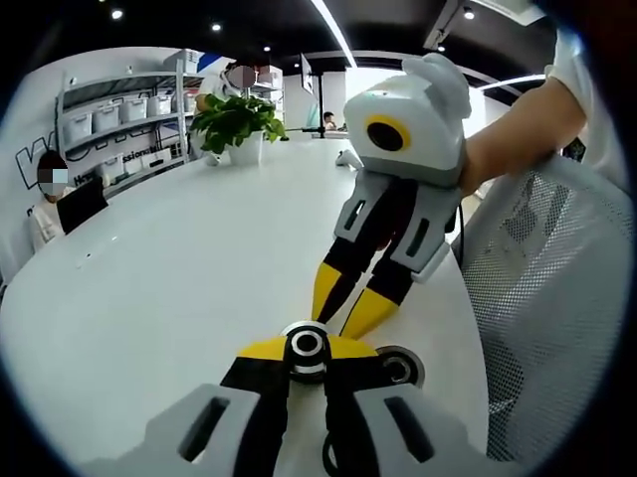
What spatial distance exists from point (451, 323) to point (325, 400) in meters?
0.123

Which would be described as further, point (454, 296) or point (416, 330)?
point (454, 296)

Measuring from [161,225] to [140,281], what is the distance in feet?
0.552

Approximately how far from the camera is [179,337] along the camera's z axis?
0.136 m

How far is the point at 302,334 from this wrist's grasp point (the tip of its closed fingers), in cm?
1.9

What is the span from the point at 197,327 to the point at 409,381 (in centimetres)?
16.4

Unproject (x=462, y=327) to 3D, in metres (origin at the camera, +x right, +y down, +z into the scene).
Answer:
(0.130, 0.075, 0.139)

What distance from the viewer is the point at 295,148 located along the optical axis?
1089mm

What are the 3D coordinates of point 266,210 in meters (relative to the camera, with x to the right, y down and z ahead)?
(-0.082, -0.054, 0.352)

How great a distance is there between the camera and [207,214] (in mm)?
346

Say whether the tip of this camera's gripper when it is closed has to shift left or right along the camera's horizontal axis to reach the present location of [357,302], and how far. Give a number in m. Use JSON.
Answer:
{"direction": "right", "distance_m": 0.025}

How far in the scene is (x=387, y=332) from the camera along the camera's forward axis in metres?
0.147

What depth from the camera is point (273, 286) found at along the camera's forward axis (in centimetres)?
19.5

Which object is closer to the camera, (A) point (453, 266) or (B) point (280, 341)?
(B) point (280, 341)

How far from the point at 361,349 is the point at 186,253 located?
0.246 m

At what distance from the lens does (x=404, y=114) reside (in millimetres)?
83

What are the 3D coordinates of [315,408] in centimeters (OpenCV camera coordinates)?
(0.0, 10.2, 9.9)

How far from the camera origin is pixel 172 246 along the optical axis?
25.4 cm

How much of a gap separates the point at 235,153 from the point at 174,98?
6.916 feet

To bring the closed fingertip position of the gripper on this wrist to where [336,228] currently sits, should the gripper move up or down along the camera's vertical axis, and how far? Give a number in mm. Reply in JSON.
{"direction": "up", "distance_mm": 69}

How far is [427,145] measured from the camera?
89 mm

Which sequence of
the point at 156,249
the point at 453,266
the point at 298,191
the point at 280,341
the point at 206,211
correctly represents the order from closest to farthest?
the point at 280,341, the point at 453,266, the point at 156,249, the point at 206,211, the point at 298,191

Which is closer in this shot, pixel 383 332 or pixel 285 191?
pixel 383 332

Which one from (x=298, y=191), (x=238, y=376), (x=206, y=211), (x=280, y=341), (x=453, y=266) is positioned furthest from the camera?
(x=298, y=191)

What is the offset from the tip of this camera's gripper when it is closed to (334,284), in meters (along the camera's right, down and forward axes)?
(0.011, -0.028, 0.032)

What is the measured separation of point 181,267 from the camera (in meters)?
0.215

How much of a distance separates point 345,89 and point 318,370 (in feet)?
19.675
